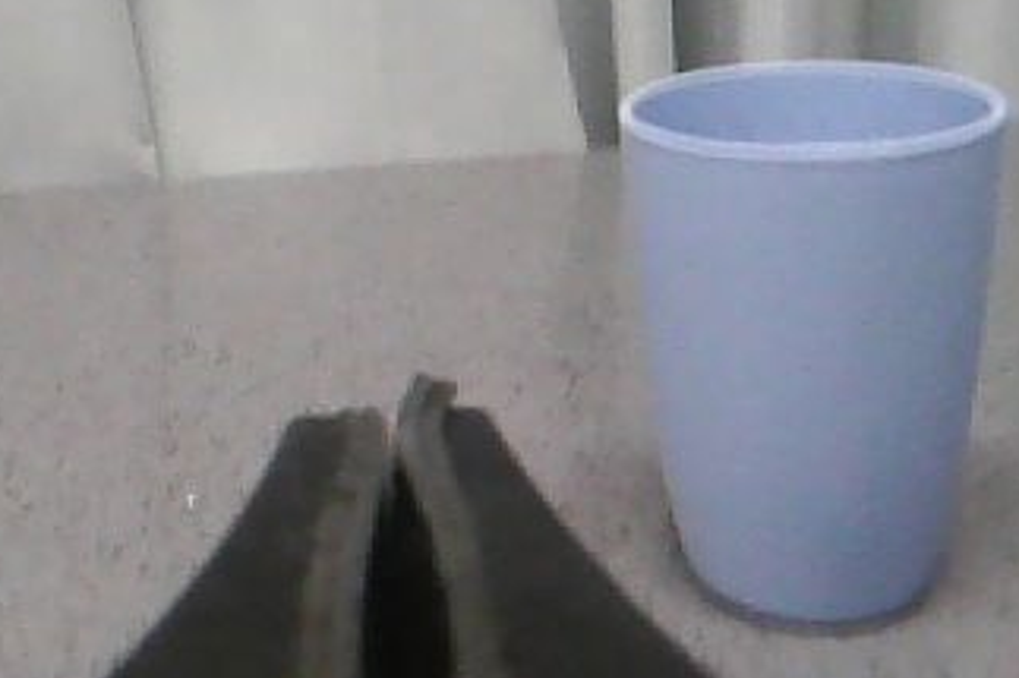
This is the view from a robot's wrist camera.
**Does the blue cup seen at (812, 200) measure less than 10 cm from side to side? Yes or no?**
Yes

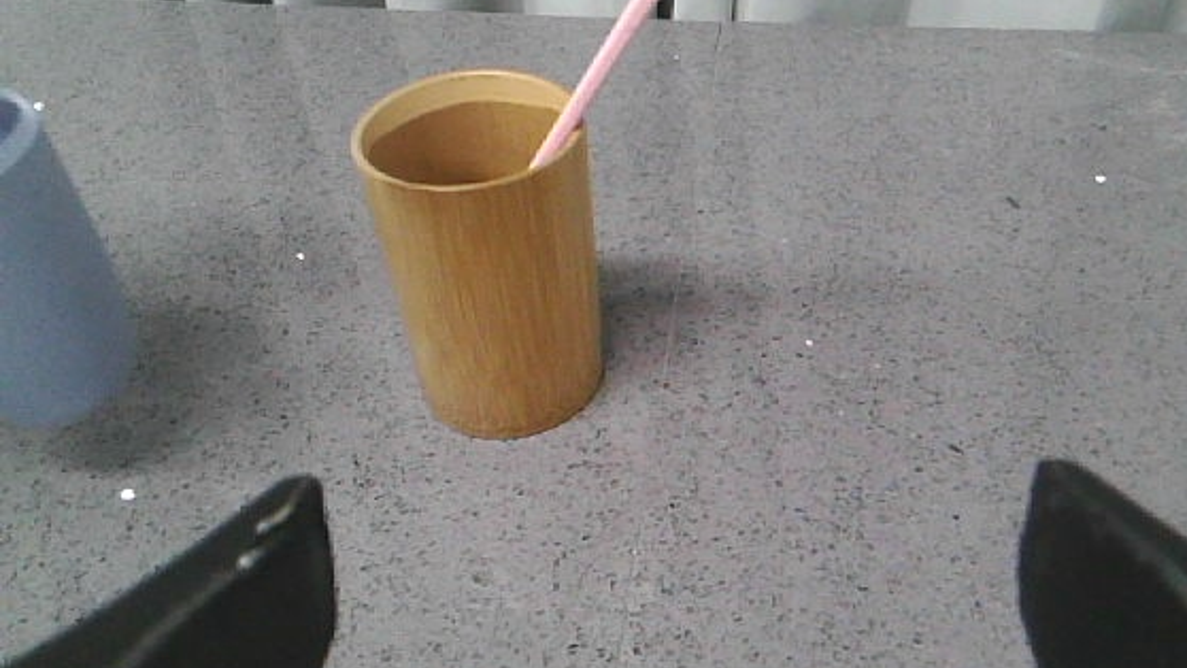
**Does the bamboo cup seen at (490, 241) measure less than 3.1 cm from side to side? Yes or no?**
No

